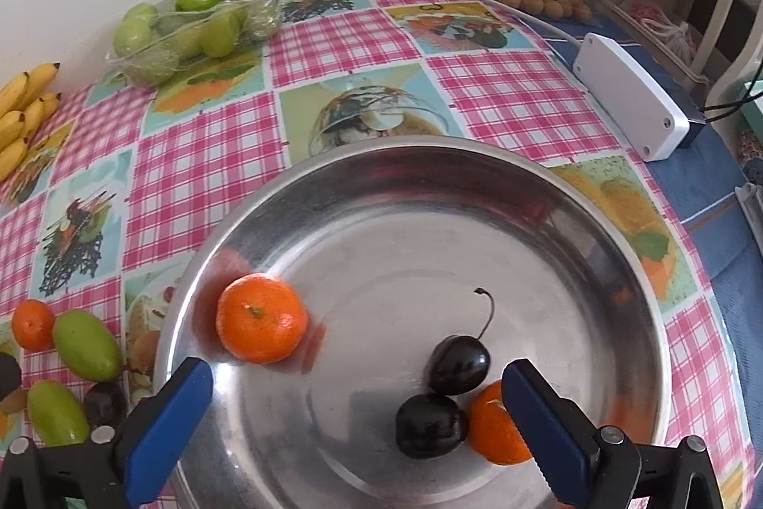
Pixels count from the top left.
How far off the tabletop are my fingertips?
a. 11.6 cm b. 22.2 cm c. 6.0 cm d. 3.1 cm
d
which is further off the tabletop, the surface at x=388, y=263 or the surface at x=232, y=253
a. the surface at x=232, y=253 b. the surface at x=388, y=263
a
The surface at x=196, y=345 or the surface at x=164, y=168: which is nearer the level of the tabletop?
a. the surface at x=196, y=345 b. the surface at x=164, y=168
b
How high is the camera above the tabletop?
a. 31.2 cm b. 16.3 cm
b
